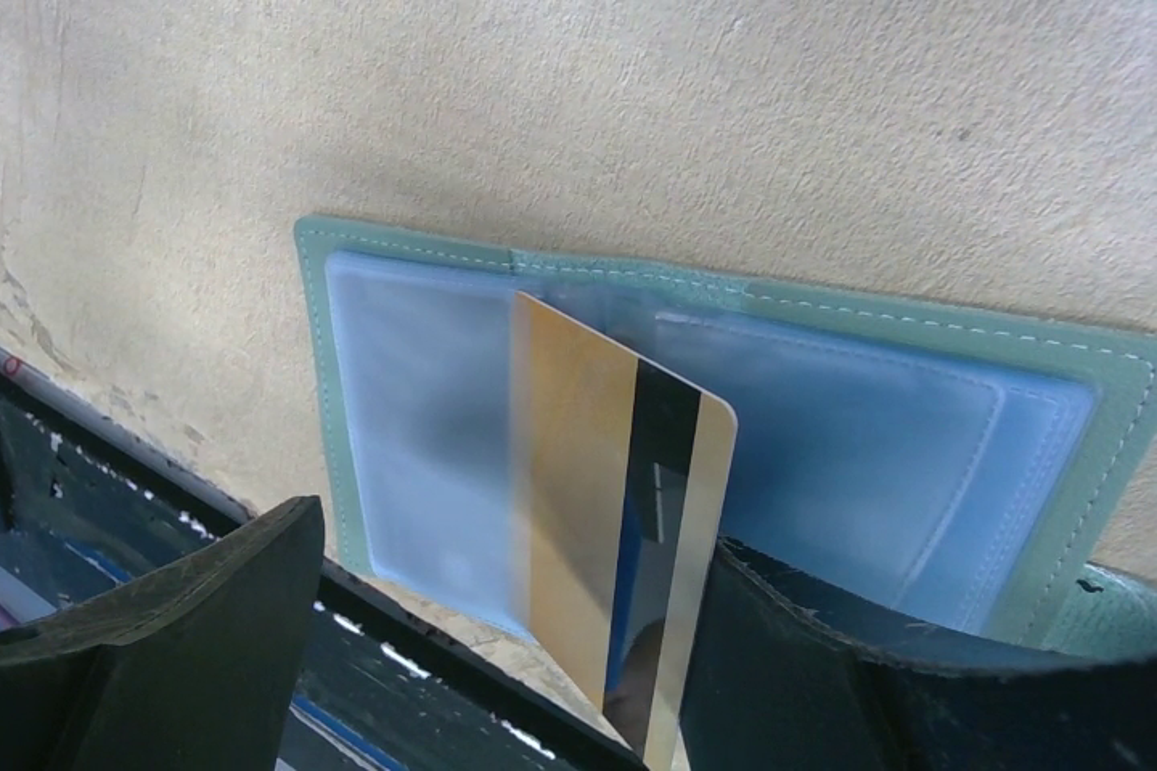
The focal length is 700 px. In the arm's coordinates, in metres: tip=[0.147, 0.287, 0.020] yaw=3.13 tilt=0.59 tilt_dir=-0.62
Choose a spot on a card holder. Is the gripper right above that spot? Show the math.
Card holder: pixel (945, 424)
Where the gripper would land: (511, 483)
Error right in the picture ≈ 0.078 m
Error up in the picture ≈ 0.035 m
Picture right, in the arm's axes = (cos(yaw), sin(yaw)) = (cos(3.13), sin(3.13)) = (-1.000, 0.012)
Picture up, in the arm's axes = (-sin(yaw), cos(yaw)) = (-0.012, -1.000)
Move = error right × picture right + error up × picture up = 0.078 × (-1.000, 0.012) + 0.035 × (-0.012, -1.000) = (-0.078, -0.034) m
Target = tip + move = (0.147, 0.287) + (-0.078, -0.034) = (0.069, 0.253) m
Distance to move = √((-0.078)² + (-0.034)²) = 0.085 m
Lined up (within 0.02 m)? 0.085 ≥ 0.02, so no
